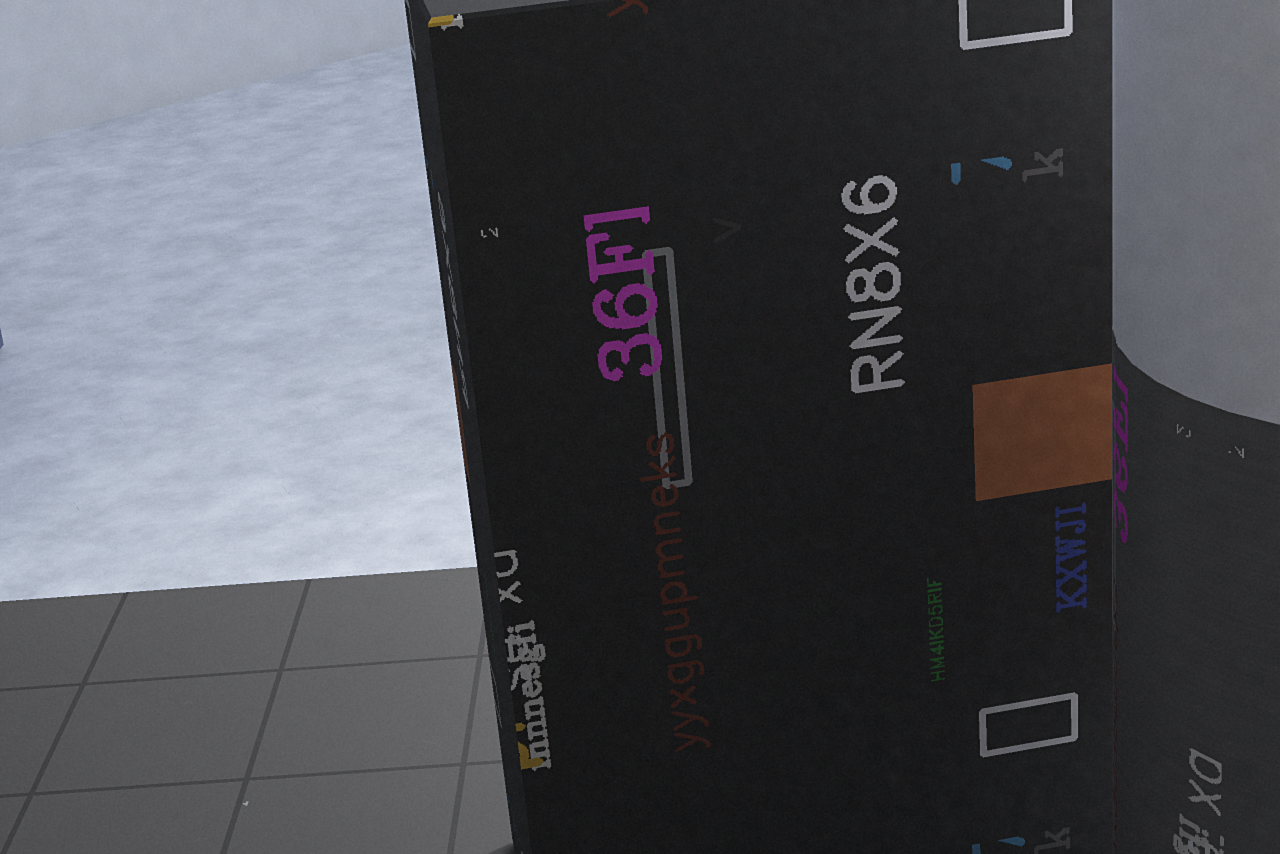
Q: depth of pixel (968, 450)
Answer in inches.
A: 16.8 inches.
Q: Who is nearer to the camera, pixel (35, 110) or pixel (1103, 154)?
A: Pixel (1103, 154).
Q: What's the camera depth reading for pixel (1275, 522)? Answer in inches.
A: 12.4 inches.
Q: If you measured from the camera, would pixel (1241, 512) or pixel (1012, 766) be closer?
A: Pixel (1241, 512).
Q: How far off is pixel (896, 166) from whoever took this picture? Answer in inches.
A: 15.8 inches.
Q: Measure the straight-line distance from pixel (1012, 766) to pixel (896, 166). Answer in inches.
A: 5.2 inches.
